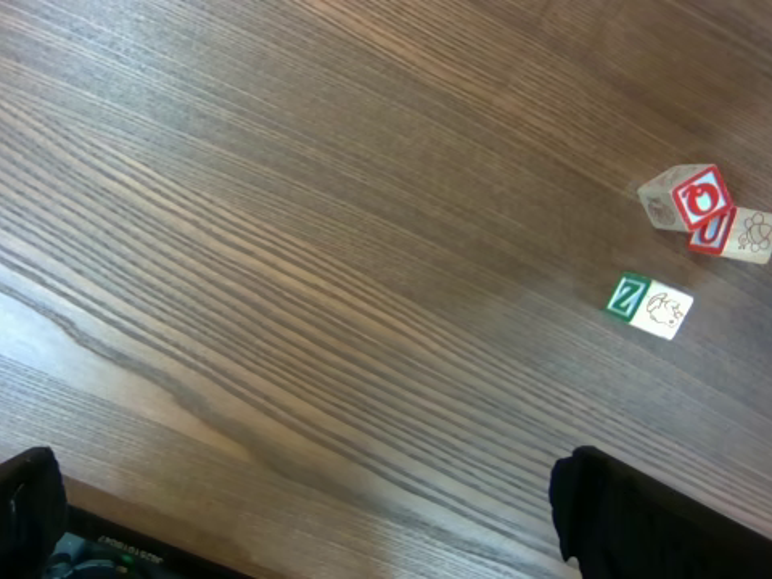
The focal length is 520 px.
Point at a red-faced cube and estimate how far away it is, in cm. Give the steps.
Location: (685, 198)
Opposite edges: (670, 168), (700, 227)
Size in the image = sqrt((700 - 670)^2 + (227 - 168)^2) = 66 px
Real size ≈ 4.0 cm
Distance from the camera = focal length * real size / size in the image = 520 * 4.0 / 66 = 31.5 cm
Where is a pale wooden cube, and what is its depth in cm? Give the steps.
Location: (739, 235)
Opposite edges: (730, 258), (740, 207)
Size in the image = sqrt((740 - 730)^2 + (258 - 207)^2) = 52 px
Real size ≈ 3.0 cm
Distance from the camera = focal length * real size / size in the image = 520 * 3.0 / 52 = 30.0 cm
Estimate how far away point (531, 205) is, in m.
0.328
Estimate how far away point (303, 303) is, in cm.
33.4
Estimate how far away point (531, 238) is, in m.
0.332
